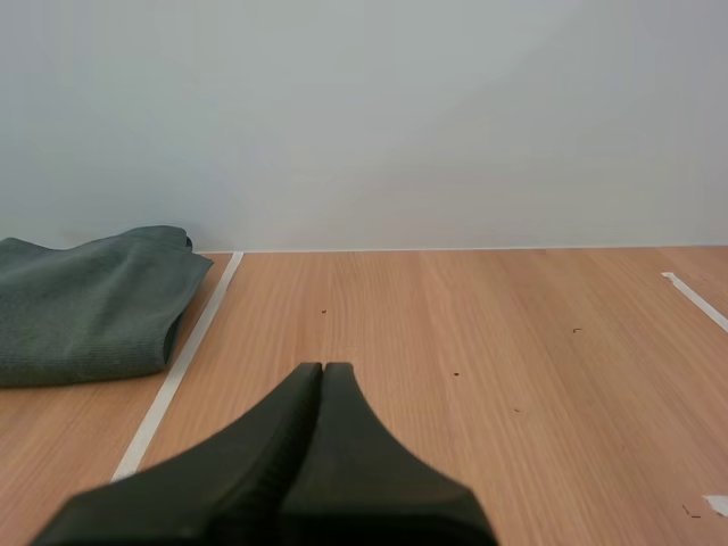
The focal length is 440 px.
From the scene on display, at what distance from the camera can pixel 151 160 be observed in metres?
0.443

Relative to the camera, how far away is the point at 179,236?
423 millimetres

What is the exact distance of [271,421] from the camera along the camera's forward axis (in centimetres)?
8.4

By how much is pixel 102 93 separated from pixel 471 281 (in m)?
0.392

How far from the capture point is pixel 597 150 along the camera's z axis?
1.443ft

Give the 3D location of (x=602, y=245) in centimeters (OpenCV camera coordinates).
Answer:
(26.0, -2.9, 49.7)

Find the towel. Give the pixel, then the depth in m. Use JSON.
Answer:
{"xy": [85, 304], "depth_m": 0.338}

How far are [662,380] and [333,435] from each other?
1.068 ft

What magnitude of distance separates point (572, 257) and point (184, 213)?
0.421 m

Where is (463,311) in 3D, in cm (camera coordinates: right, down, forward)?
(8.1, 3.6, 39.4)

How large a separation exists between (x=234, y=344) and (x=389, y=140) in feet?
0.786

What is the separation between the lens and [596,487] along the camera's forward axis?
0.245 m

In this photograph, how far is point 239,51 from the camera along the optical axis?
0.390 m

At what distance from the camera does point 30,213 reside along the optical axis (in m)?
0.472

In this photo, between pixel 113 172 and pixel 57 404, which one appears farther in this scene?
pixel 113 172

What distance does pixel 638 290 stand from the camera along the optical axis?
419 millimetres

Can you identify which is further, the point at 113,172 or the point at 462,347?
the point at 113,172

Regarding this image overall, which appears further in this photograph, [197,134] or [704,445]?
[197,134]
